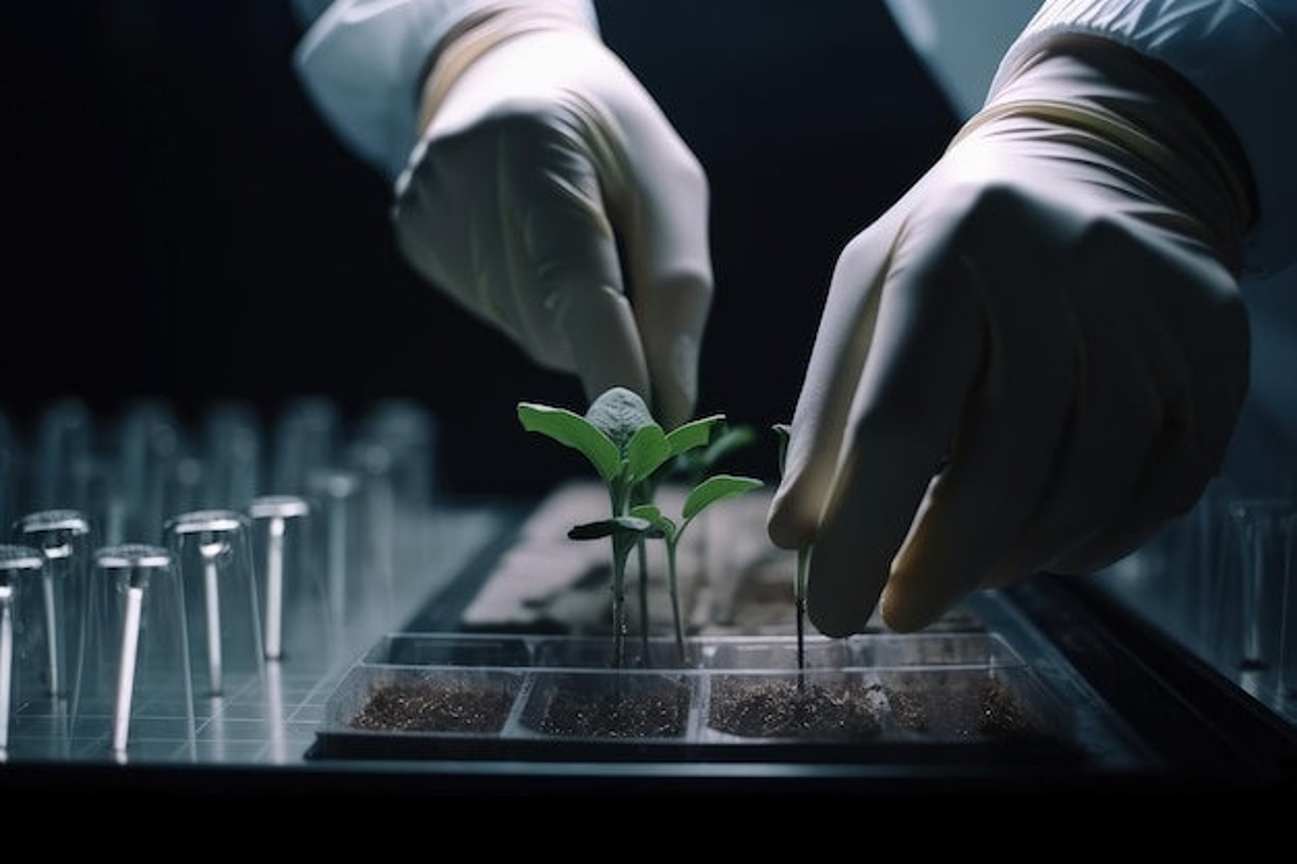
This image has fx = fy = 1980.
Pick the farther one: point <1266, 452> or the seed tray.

point <1266, 452>

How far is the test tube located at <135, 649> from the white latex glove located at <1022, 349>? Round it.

25cm

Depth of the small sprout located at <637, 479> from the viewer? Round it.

54cm

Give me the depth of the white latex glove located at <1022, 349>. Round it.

47cm

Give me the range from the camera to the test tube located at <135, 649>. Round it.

53cm

